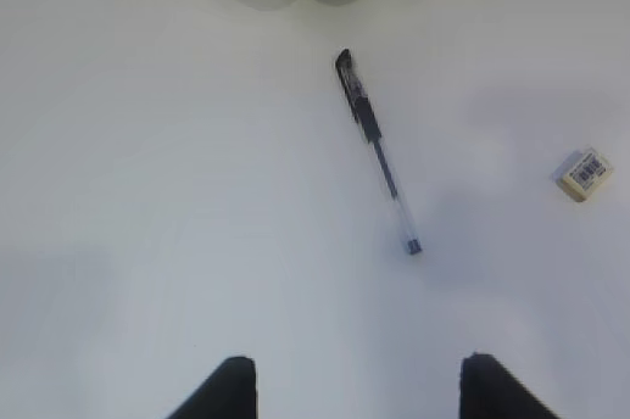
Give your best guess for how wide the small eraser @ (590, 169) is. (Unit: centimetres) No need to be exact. About 2 cm, judging by the image.
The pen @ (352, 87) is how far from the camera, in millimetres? Approximately 415 mm.
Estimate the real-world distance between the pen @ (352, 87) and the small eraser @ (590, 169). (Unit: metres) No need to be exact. Somewhere around 0.17 m.
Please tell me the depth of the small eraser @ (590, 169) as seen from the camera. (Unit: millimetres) About 411 mm from the camera.
